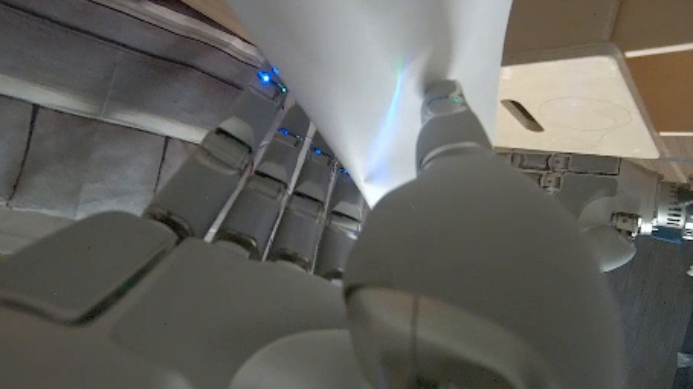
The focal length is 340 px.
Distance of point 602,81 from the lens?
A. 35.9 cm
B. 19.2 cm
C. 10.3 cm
B.
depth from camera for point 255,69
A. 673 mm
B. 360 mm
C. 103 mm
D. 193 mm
A.
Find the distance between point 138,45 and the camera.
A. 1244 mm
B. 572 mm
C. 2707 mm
B.
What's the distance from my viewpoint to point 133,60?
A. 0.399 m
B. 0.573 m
B.
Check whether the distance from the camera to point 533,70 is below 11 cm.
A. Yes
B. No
B.
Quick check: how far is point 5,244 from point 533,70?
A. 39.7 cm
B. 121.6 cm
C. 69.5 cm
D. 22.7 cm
C.
